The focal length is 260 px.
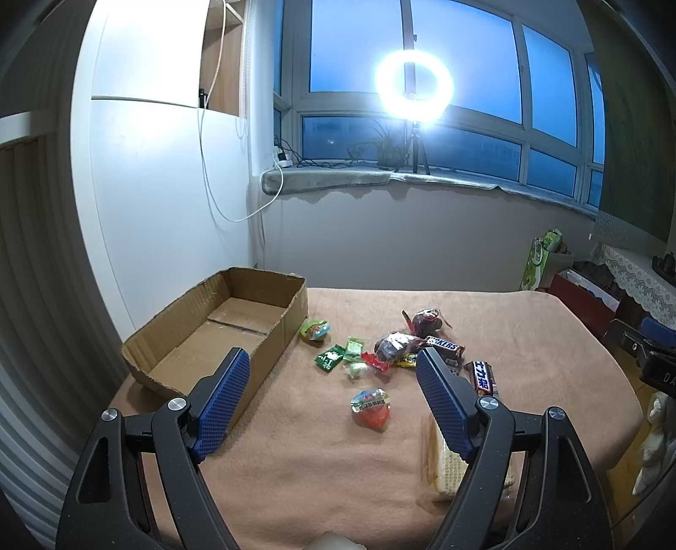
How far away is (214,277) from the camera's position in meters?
0.420

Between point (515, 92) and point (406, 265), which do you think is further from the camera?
point (515, 92)

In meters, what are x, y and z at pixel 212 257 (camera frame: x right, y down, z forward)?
(-0.298, -0.059, 0.594)

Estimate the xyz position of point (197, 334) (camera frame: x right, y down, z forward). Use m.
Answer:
(-0.213, 0.082, 0.364)

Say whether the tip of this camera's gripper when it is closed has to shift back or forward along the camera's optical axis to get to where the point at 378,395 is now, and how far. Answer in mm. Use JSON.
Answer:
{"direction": "forward", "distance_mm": 129}

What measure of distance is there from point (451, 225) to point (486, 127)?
3.541ft

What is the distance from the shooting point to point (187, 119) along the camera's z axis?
0.394 metres

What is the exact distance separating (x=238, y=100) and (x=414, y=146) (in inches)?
24.56

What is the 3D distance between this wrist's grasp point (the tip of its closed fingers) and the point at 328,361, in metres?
0.207

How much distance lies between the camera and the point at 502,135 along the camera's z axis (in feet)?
4.143

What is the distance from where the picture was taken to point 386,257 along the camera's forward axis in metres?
0.902

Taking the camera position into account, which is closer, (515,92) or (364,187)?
(364,187)

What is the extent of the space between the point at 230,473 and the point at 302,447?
0.257 ft

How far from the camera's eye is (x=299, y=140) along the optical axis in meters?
1.393

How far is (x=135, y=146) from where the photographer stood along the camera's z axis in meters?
0.276

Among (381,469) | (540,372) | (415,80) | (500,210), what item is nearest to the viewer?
(381,469)

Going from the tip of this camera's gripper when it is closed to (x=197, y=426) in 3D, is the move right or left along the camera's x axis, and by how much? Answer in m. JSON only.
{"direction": "left", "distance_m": 0.041}

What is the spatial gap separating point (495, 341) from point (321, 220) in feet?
2.159

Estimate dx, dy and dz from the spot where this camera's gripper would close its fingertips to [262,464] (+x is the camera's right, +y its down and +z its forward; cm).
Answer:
(-6.7, 13.9, 6.6)

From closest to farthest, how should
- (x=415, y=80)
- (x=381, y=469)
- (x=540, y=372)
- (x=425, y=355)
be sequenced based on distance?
1. (x=425, y=355)
2. (x=381, y=469)
3. (x=540, y=372)
4. (x=415, y=80)

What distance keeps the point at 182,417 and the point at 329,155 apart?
5.147ft

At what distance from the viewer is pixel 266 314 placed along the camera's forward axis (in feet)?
1.369

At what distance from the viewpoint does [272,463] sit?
0.199m

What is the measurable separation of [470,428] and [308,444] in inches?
8.14

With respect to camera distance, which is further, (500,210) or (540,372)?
(500,210)

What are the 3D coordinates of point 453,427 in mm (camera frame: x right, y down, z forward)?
(40, 49, 71)

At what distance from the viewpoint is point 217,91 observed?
0.627 metres
